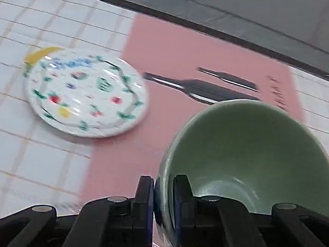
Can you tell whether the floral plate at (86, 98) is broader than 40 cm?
Nope.
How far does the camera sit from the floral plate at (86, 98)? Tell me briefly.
The floral plate at (86, 98) is at a depth of 16.1 in.
